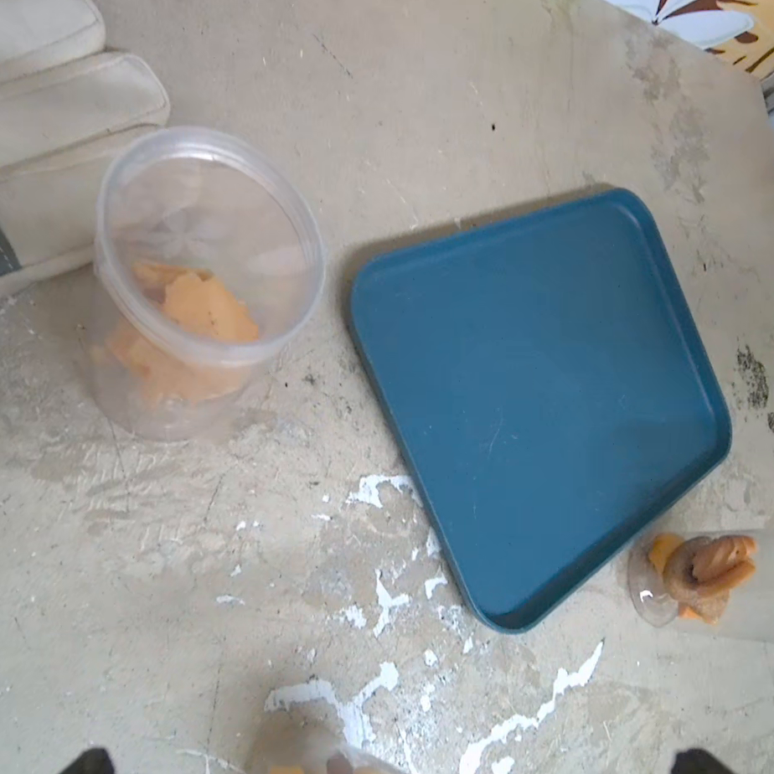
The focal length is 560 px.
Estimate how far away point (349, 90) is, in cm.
34.5
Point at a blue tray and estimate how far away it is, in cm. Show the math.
Position in the image: (524, 327)
Edges: (483, 227), (615, 552)
Size in the image = √((615 - 483)² + (552 - 227)²) = 351 px
Physical size ≈ 22.4 cm
Depth = focal length · physical size / size in the image = 560 · 22.4 / 351 = 35.7 cm
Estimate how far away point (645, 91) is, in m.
0.515
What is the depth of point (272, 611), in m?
0.271
